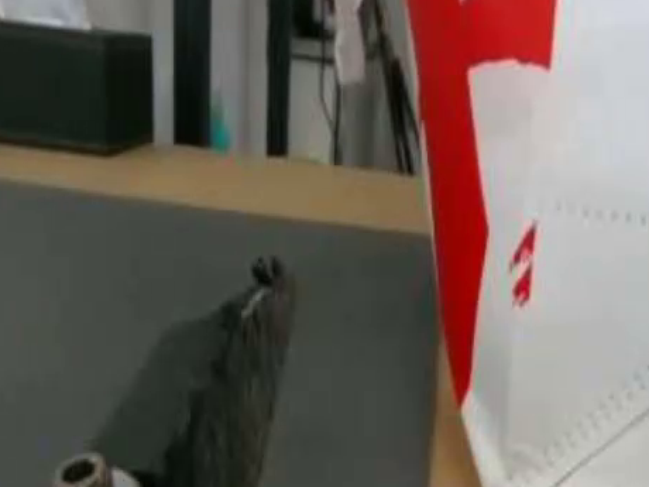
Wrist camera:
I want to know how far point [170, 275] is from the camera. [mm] Close to 490mm.
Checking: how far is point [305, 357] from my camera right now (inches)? I'd say 14.9in.
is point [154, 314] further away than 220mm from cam Yes
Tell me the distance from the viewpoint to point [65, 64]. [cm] Somewhere near 79.8cm.
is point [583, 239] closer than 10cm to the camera No
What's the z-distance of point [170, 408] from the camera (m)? 0.101m, roughly.
